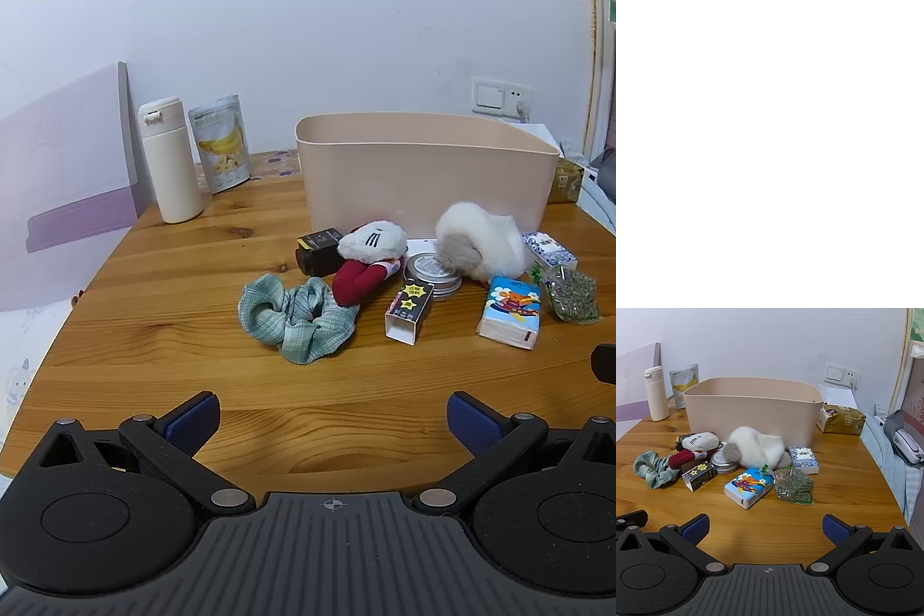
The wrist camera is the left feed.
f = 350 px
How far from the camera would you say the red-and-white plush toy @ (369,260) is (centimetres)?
28.9cm
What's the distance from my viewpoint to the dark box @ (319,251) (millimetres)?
319mm
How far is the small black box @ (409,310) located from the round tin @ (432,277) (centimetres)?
5.4cm
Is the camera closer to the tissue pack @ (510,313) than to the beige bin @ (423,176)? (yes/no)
yes
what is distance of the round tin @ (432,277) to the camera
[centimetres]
28.8cm
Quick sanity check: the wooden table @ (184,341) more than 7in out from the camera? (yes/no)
yes
